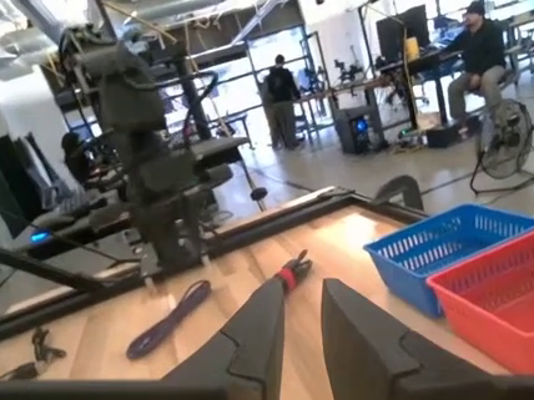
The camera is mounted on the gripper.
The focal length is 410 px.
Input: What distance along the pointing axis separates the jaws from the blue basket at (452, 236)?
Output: 36.5 centimetres
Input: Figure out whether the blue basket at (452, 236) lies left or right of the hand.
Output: right
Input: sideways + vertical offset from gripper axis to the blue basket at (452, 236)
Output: right: 21.8 centimetres; down: 12.8 centimetres
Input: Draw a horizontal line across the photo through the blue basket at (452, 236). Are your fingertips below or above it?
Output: below
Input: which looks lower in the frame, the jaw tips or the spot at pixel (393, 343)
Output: the spot at pixel (393, 343)
